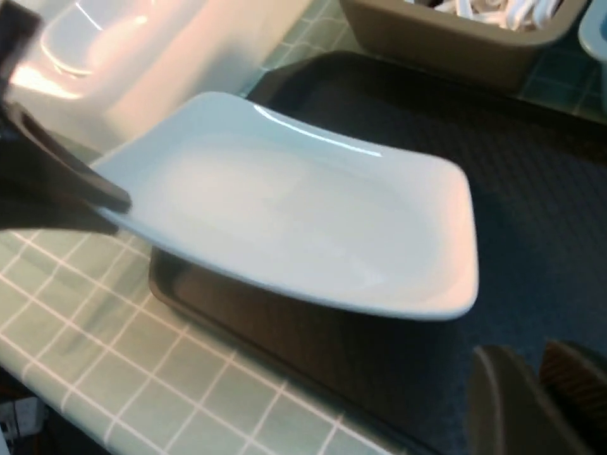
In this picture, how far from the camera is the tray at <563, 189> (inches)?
18.0
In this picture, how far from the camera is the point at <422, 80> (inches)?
21.4
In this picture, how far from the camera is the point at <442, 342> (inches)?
16.1
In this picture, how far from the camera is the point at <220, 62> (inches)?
21.0
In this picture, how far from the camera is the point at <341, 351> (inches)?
16.6
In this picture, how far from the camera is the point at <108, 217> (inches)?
12.4
